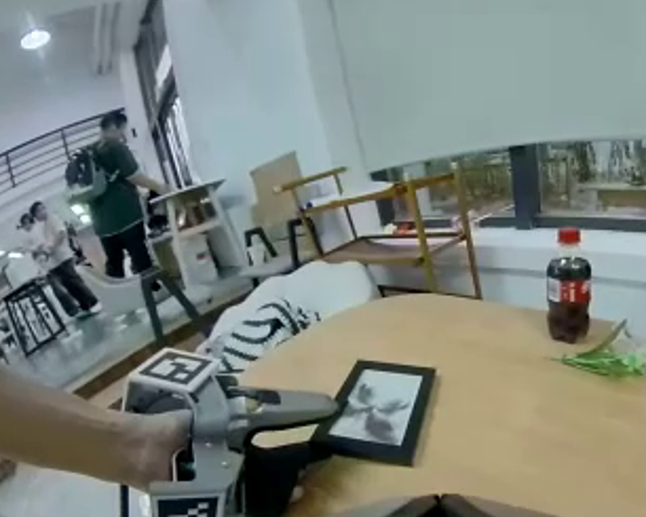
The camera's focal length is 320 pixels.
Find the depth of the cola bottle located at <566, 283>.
31.0 cm

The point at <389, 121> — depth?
157.8 cm

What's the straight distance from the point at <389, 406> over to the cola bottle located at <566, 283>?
26.6 cm

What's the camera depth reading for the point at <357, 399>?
35.1 cm

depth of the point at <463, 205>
100.0 cm

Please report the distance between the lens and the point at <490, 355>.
38.1 cm

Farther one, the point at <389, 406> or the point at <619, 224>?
the point at <619, 224>

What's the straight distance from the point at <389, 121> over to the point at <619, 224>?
115.6 cm

